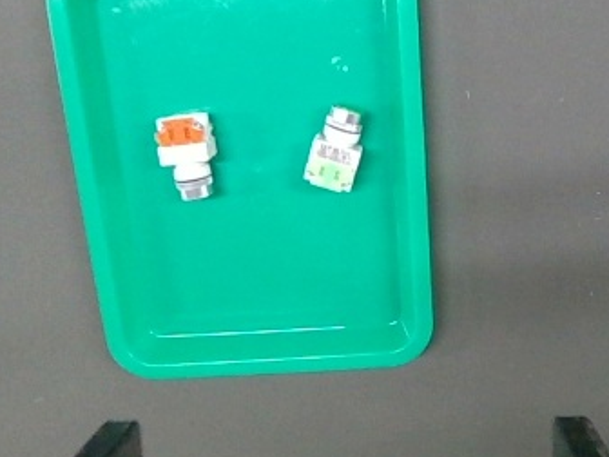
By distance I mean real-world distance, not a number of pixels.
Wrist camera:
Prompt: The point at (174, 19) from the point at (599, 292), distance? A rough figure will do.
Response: 403 mm

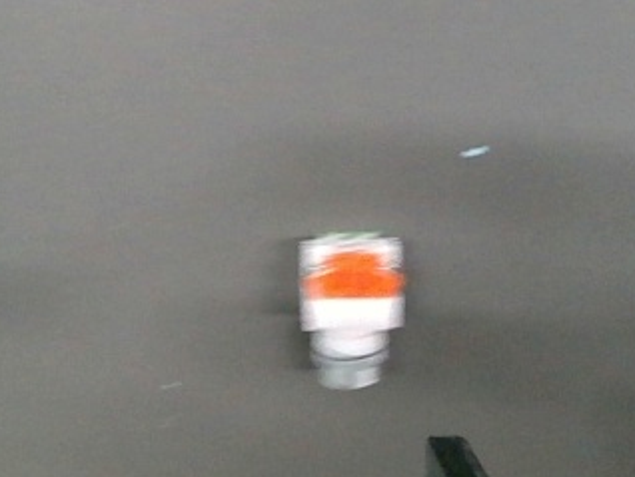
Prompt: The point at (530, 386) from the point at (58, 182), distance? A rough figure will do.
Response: 237 mm

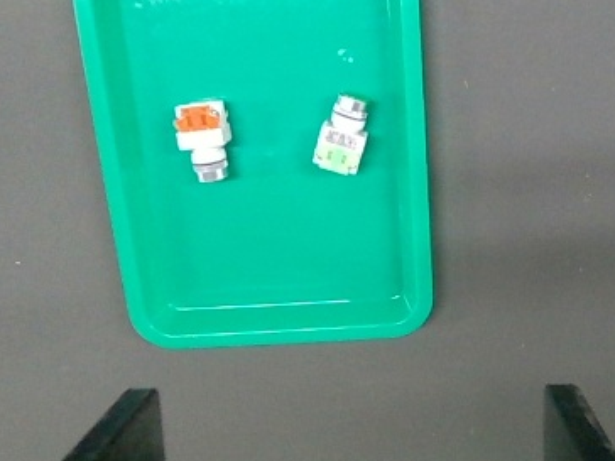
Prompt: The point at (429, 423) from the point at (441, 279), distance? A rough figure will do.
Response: 149 mm

